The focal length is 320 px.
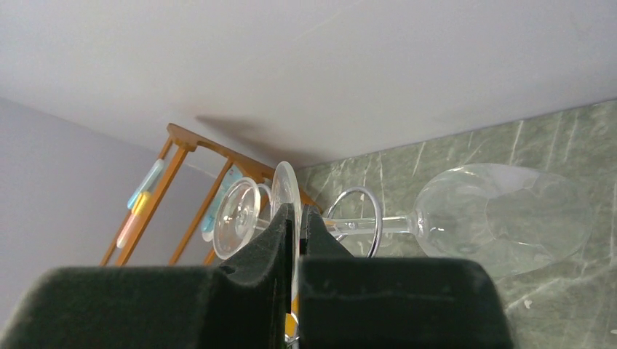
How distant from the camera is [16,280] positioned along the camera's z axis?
621 mm

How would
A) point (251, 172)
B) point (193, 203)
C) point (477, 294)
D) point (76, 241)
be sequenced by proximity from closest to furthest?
point (477, 294), point (251, 172), point (76, 241), point (193, 203)

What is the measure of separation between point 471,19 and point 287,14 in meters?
0.195

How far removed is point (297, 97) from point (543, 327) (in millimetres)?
443

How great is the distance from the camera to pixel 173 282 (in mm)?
33

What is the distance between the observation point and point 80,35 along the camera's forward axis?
43.7 cm

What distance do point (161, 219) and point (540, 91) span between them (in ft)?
2.800

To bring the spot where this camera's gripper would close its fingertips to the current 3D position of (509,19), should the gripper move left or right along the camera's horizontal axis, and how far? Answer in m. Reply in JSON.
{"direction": "right", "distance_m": 0.202}

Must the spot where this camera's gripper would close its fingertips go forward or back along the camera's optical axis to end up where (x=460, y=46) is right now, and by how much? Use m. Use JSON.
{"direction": "forward", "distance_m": 0.207}

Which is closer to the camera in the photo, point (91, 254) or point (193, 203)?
point (91, 254)

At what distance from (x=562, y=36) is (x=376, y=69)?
19.7 cm

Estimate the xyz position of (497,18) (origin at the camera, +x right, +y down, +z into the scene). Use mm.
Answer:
(184, -156, 315)

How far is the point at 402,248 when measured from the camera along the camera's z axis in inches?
20.33

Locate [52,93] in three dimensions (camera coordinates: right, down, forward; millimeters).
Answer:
(-511, -155, 608)

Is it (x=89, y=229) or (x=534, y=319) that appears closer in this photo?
(x=534, y=319)

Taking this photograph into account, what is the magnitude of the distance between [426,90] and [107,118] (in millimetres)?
658

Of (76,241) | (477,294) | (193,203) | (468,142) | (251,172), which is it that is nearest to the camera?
(477,294)

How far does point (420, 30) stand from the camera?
34.4 centimetres

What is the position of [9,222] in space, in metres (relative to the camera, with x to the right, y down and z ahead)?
(-0.610, 0.098, 0.626)

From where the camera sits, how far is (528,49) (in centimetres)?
34.4

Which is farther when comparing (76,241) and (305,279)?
(76,241)

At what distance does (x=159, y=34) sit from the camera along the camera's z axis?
414 mm

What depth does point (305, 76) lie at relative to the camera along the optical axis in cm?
45.1

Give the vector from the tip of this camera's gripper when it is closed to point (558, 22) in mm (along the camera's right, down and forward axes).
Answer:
(247, -167, 159)

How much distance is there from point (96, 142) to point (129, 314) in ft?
2.904

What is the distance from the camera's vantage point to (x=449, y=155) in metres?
0.515

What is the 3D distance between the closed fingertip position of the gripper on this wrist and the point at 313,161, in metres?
0.584
